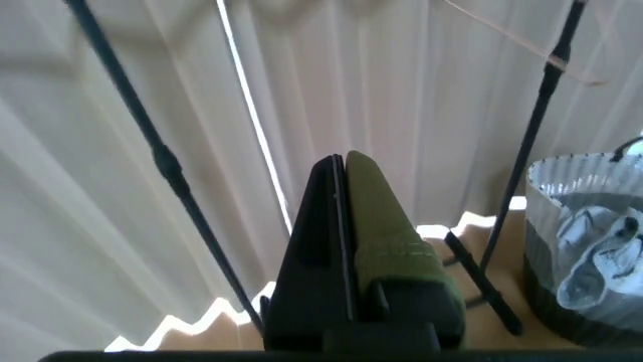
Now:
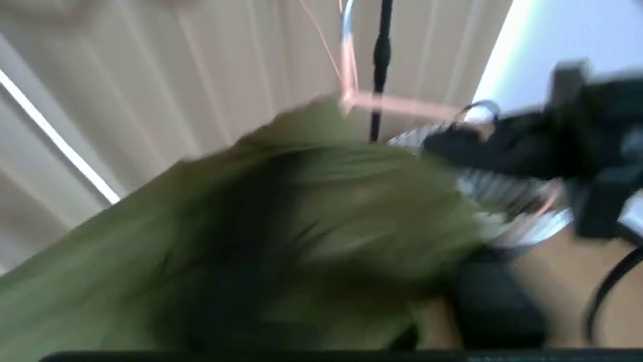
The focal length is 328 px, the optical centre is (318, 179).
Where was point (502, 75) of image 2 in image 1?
out of view
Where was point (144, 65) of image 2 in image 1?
[328, 61]
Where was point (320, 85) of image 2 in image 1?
[468, 99]
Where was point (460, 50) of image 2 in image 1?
[629, 77]
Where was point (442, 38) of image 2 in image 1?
[610, 61]
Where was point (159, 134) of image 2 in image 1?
[321, 124]
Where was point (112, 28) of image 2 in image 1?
[314, 28]
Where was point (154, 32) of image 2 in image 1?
[342, 34]
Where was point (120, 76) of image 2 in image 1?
[306, 70]
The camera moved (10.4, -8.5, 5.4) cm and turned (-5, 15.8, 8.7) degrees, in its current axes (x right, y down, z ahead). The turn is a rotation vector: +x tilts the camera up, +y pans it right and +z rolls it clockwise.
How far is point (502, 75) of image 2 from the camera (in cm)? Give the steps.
In image 1: out of view, so can't triangulate
Estimated depth ≈ 133.5 cm
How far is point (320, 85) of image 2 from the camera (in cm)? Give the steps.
In image 1: (468, 99)
Lens distortion: small
With the camera's turn undone = (468, 99) rotated by (5, -15.8, -8.7) degrees = (357, 61)
Shift in x = 357 − 320 = 37 px
Pixels from centre = 357 − 318 = 39 px
Depth = (focal length × move right − pixels from centre × move ahead) / shift = (328 × 10.4 − 39 × 5.4) / 37 = (3411.2 − 210.6) / 37 = 3200.6 / 37 = 86.5 cm
